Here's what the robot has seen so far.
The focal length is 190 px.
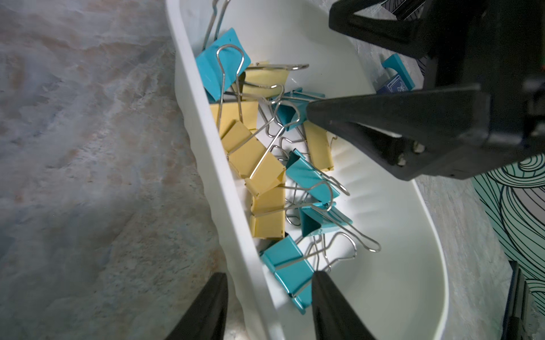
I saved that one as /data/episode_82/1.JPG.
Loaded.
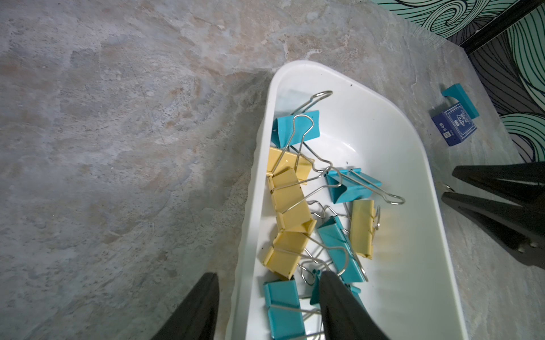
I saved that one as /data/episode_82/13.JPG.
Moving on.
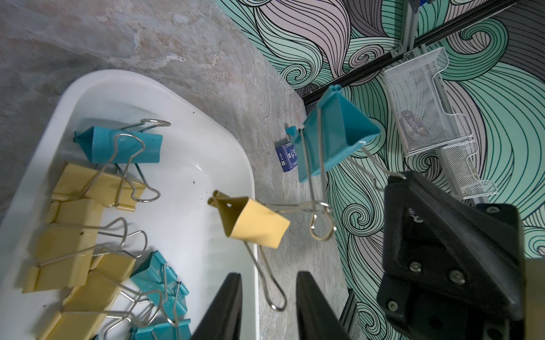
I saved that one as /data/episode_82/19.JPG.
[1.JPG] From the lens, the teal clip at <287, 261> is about 14 centimetres away.
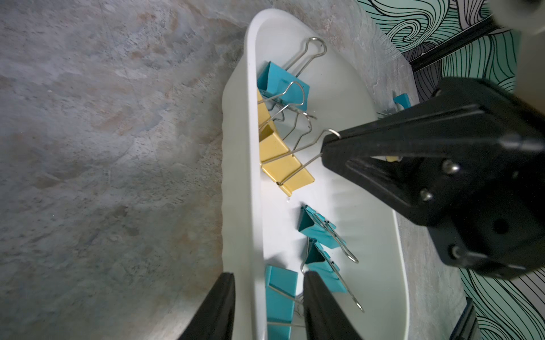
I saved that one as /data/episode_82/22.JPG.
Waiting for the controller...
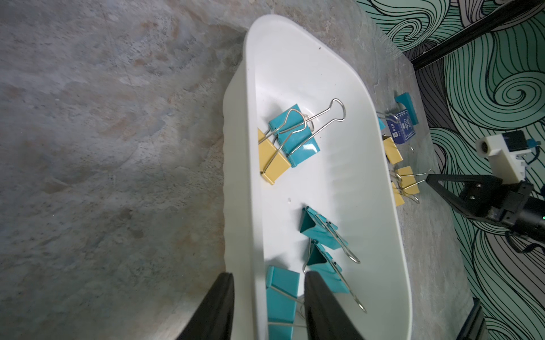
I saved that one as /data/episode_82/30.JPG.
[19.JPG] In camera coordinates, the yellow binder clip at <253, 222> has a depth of 9 centimetres.
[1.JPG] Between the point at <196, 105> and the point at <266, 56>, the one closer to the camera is the point at <196, 105>.
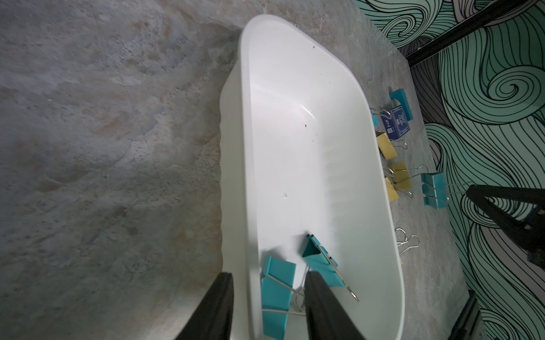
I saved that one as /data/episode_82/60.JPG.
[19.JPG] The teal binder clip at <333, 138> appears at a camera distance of 10 centimetres.
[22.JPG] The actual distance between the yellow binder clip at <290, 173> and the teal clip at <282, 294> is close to 9 centimetres.
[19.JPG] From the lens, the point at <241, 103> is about 37 centimetres away.
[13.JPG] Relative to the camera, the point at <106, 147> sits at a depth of 14 centimetres.
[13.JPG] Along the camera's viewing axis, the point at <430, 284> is 16 centimetres out.
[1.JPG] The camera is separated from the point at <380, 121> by 10 centimetres.
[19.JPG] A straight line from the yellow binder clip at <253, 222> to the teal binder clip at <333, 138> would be 6 centimetres long.
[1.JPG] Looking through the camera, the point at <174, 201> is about 12 centimetres away.
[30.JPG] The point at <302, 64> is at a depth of 19 centimetres.
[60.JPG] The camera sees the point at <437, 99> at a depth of 63 centimetres.
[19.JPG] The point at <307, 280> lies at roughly 9 centimetres from the camera.
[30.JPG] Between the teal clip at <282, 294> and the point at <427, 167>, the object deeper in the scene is the point at <427, 167>.
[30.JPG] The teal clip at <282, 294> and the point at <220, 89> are 16 centimetres apart.
